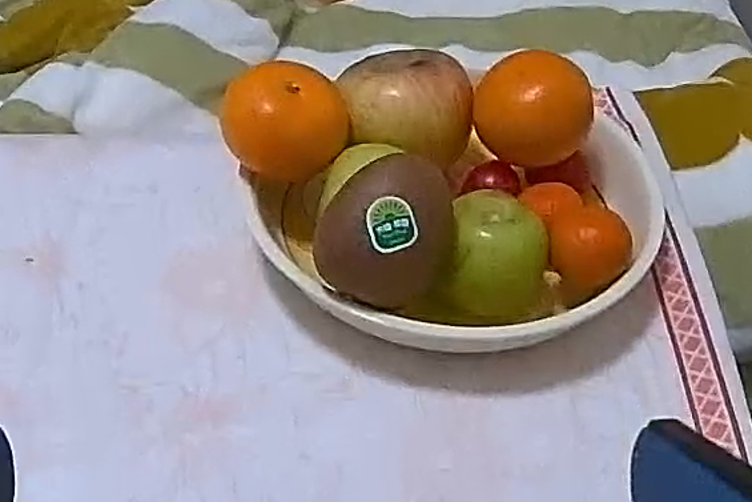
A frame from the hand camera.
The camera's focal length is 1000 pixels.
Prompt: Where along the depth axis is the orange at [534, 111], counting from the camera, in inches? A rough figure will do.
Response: Around 18 inches.

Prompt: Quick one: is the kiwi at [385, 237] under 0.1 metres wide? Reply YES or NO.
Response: YES.

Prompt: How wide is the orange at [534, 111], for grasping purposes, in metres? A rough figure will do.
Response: My estimate is 0.06 metres.

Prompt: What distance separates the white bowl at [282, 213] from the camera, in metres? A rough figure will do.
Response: About 0.47 metres.

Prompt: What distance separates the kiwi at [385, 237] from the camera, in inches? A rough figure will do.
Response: 15 inches, roughly.

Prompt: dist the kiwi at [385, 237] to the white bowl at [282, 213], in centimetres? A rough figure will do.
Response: It's about 10 centimetres.

